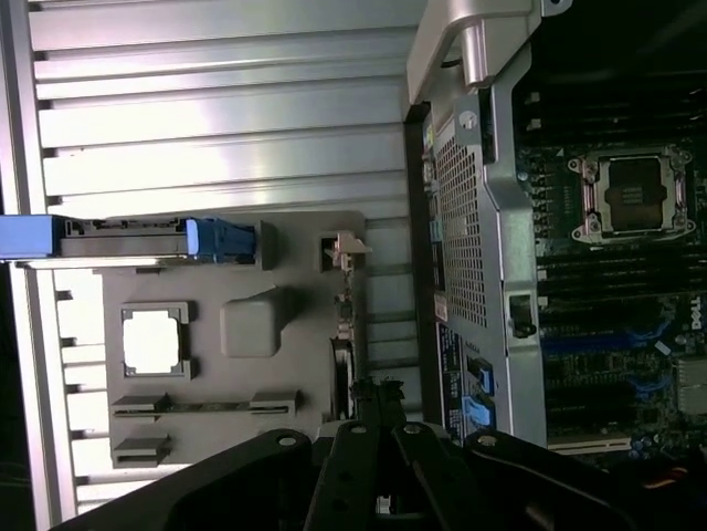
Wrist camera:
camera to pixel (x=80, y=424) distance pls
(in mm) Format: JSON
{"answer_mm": 370}
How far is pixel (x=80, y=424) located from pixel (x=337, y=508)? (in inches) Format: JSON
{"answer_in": 15.2}
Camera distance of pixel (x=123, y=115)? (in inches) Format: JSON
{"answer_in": 14.3}
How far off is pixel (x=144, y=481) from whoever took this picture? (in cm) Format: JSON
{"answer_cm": 37.2}
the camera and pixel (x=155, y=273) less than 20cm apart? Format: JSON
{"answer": false}
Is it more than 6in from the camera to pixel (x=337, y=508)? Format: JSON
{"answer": false}
